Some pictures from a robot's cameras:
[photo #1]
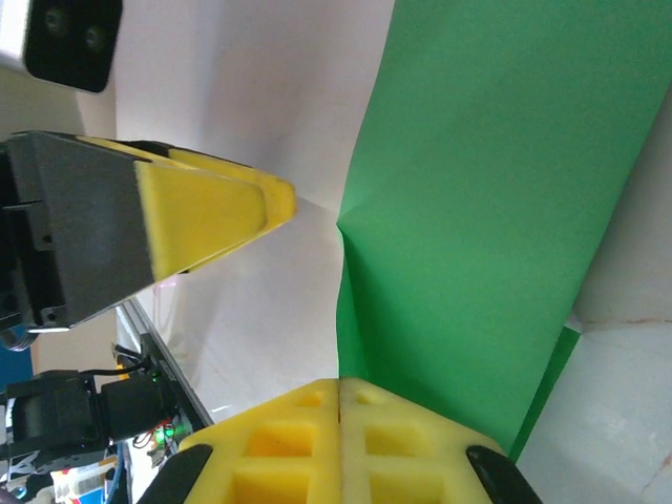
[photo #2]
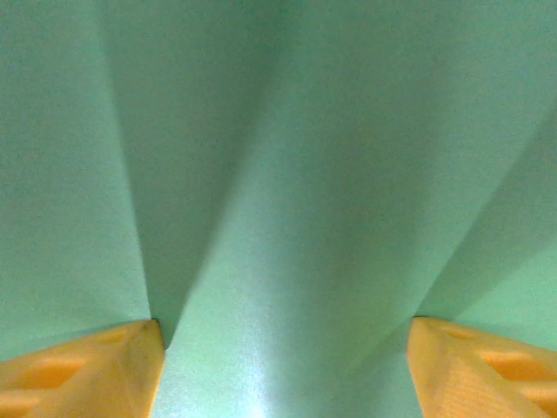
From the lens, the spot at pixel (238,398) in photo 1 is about 316mm away.
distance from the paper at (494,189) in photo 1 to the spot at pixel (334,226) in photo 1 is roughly 90mm
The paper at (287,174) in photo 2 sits 75mm from the camera.
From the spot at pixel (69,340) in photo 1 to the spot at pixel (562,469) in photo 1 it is 767mm.
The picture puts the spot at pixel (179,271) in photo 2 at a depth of 85mm.
